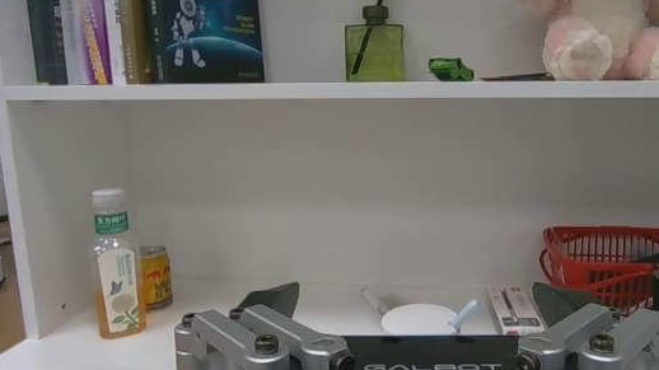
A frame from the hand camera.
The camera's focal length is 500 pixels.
please estimate depth for the small can
Use centimetres. Tell me briefly.
Answer:
The estimated depth of the small can from the camera is 76.1 centimeters.
Length of the small bottle seen at 118,304, in centimetres? Tell me briefly.
Answer:
The length of the small bottle seen at 118,304 is about 20.5 centimeters.
How far is the red basket from where the picture was taken, in centimetres? Tell me briefly.
Answer:
The red basket has a depth from the camera of 64.6 centimeters.
How far does the small bottle seen at 118,304 lie from the point of view of this shot, in centimetres? Tell me briefly.
Answer:
From the lens, the small bottle seen at 118,304 is about 67.8 centimeters away.
